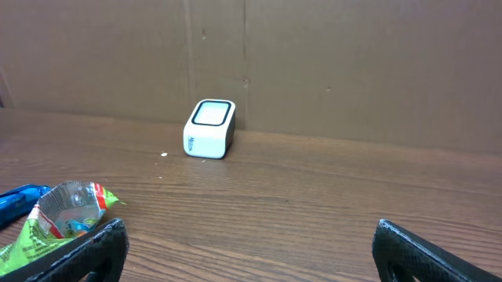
> Suppose someone pokes the green packet at (68, 210) so it slides right in the picture; does it go away from the centre or toward the centre of the frame?
A. toward the centre
B. away from the centre
A. toward the centre
> Would you be wrong to say the blue packet at (18, 200) is in neither the centre nor the right of the picture?
A. yes
B. no
B. no
> If the wrist camera were remounted upside down, on which side of the gripper would the green packet at (68, 210) show up in its photos, right or left?
A. right
B. left
A. right
